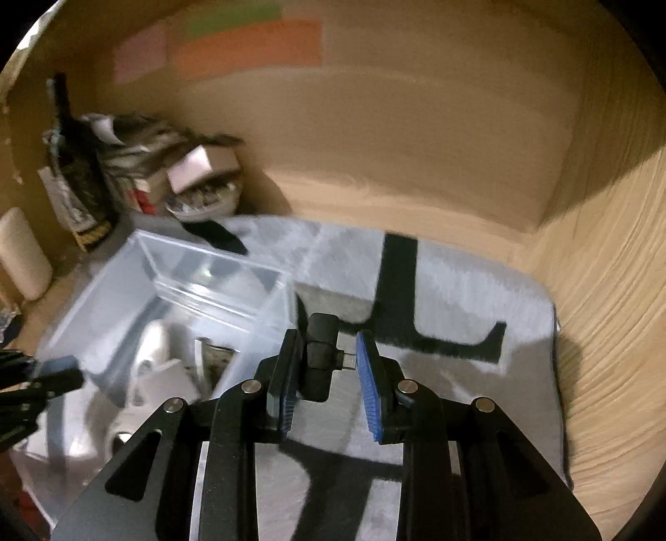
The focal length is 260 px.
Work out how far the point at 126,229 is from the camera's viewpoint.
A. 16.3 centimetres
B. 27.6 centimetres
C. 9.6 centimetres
B
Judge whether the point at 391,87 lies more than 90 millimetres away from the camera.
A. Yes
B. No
A
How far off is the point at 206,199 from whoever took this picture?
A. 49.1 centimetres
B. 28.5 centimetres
B
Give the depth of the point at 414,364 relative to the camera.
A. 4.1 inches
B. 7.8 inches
B
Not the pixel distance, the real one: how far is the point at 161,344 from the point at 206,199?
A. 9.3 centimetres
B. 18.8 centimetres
B
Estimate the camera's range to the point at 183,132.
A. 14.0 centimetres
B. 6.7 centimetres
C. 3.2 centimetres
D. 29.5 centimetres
D
